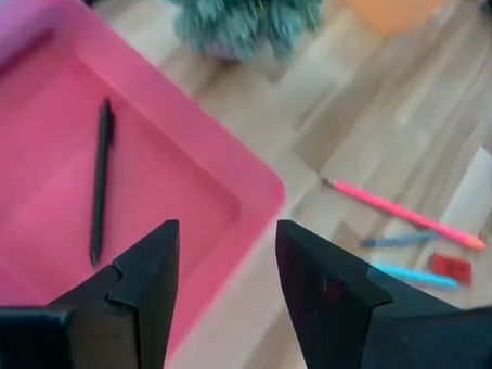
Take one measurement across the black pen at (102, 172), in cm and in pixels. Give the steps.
True size ~ 14.5 cm
Edges: (95, 265), (108, 98)
Size in the image = sqrt((108 - 95)**2 + (265 - 98)**2) = 168 px
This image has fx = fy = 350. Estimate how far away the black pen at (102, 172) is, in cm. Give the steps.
Distance = focal length * true size / size in the image = 350 * 14.5 / 168 = 30.2 cm
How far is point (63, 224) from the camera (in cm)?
28.7
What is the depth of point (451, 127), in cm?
40.4
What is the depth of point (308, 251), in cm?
8.3
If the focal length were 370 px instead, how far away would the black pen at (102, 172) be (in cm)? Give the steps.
Distance = focal length * true size / size in the image = 370 * 14.5 / 168 = 31.9 cm
